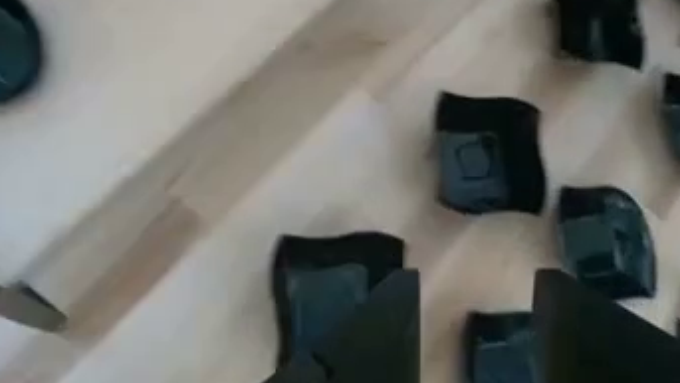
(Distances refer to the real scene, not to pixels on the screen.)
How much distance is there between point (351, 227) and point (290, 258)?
67 mm

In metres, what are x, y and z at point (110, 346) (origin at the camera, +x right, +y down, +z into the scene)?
(-0.134, 0.092, 0.399)

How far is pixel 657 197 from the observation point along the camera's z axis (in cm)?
52.1

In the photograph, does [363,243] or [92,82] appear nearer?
[92,82]

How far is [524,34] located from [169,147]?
347 mm

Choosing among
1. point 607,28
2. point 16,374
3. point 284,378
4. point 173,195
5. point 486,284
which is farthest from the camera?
point 607,28

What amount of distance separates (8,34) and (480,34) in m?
0.356

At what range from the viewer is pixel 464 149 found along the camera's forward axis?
1.517 feet

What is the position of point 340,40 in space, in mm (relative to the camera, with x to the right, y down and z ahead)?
(2, -113, 483)

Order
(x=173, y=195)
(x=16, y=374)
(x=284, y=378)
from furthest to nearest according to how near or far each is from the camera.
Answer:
(x=173, y=195) → (x=16, y=374) → (x=284, y=378)

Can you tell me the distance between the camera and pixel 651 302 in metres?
0.495

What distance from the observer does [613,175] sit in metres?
0.516

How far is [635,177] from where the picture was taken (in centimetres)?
52.0

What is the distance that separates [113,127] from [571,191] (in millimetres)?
335

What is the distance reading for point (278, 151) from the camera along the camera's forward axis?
17.77 inches

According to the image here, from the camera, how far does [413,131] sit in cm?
48.0

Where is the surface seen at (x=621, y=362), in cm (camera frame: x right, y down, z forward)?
(3.2, 1.9, 6.9)

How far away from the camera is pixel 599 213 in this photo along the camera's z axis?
0.472m

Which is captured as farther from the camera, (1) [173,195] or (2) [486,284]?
(2) [486,284]

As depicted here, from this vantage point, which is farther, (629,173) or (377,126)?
(629,173)

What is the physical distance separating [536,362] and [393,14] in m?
0.281

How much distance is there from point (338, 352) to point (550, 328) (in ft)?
0.117

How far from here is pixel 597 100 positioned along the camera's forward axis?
530mm
